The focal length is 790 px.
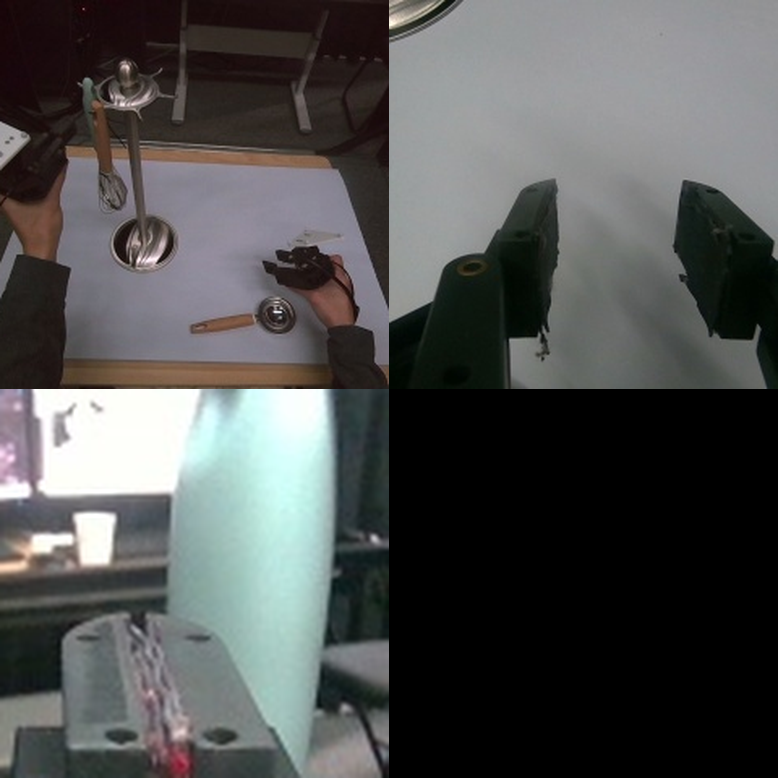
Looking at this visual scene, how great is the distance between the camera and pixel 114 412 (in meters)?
1.684

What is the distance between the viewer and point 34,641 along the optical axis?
1.918 m

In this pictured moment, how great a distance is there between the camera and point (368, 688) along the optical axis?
6.067ft

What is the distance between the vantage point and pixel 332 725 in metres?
2.732

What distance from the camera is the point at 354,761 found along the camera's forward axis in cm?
245.4

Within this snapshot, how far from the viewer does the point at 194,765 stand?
3.12 inches

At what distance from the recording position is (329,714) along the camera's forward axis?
9.196ft

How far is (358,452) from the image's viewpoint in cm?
254.5

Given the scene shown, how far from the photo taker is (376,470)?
8.506 ft
